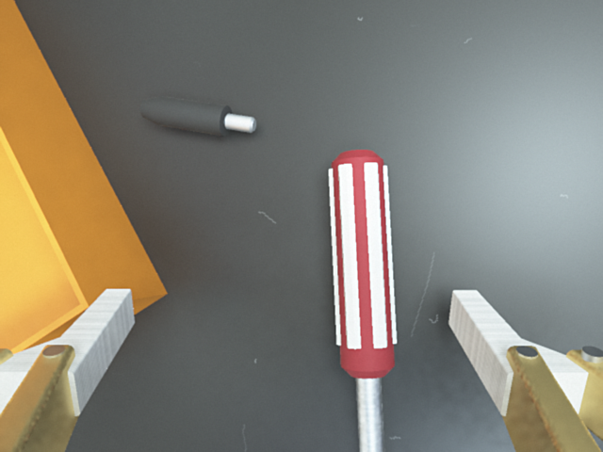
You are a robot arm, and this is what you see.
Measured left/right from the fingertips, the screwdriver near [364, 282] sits 2.2 centimetres to the right.
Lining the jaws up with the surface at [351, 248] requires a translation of 1.8 centimetres to the right and 1.5 centimetres up.
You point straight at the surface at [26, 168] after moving 8.2 centimetres to the left and 3.8 centimetres up.
